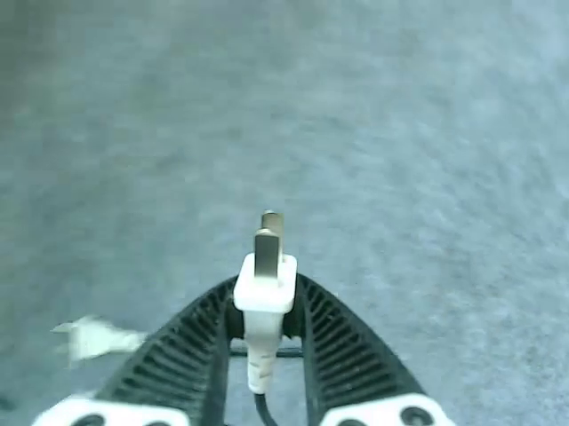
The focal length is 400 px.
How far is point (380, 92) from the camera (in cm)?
21.5
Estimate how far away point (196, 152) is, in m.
0.227
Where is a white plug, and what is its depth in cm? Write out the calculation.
Pixel: (263, 292)
Edges: (234, 294), (289, 310)
Size in the image = √((289 − 234)² + (310 − 294)²) = 57 px
Real size ≈ 1.6 cm
Distance = focal length × real size ÷ size in the image = 400 × 1.6 ÷ 57 = 11.2 cm
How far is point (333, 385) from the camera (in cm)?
8.6
